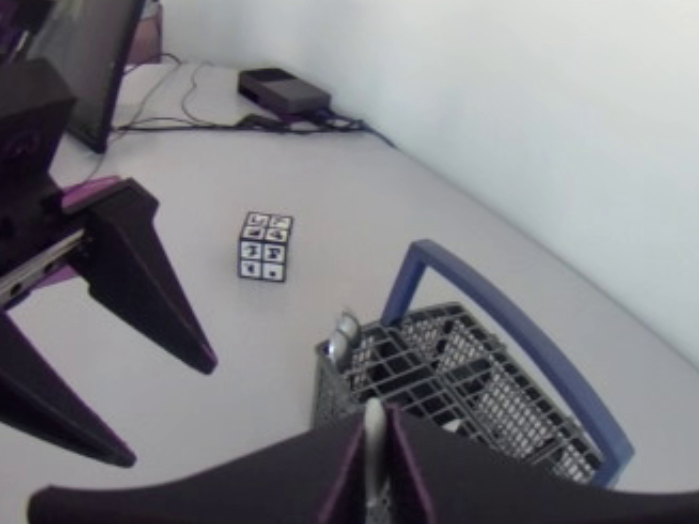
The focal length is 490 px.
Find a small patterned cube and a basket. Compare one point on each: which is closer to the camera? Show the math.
Small patterned cube: at (263, 242), depth ≈ 56.3 cm
Basket: at (430, 362), depth ≈ 37.9 cm
Comparison: 37.9 < 56.3
Closer to the camera: basket
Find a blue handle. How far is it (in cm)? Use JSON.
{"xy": [426, 255], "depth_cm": 33.8}
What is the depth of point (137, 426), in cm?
40.8
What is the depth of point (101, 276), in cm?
19.6
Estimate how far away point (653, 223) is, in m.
0.636
